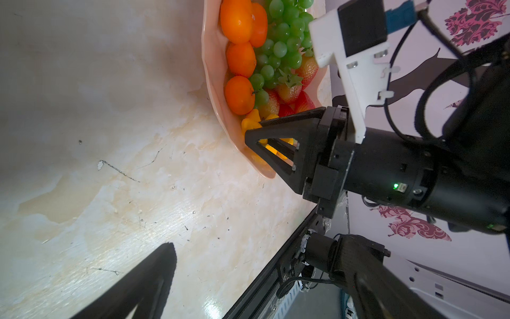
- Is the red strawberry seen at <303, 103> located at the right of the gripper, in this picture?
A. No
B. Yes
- B. Yes
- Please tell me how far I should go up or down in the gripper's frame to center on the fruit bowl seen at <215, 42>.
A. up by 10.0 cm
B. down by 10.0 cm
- A. up by 10.0 cm
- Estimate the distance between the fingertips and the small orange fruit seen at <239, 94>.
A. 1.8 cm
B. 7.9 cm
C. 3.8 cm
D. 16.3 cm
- D. 16.3 cm
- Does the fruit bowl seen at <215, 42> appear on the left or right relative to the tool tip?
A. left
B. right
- A. left
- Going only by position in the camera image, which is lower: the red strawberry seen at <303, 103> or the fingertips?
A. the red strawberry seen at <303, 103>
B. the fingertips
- B. the fingertips
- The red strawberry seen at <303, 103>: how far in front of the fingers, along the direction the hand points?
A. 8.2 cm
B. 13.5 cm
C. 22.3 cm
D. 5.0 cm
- C. 22.3 cm
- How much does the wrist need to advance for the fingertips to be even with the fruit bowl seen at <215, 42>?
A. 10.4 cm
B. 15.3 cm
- B. 15.3 cm
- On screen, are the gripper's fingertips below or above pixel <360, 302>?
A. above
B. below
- A. above
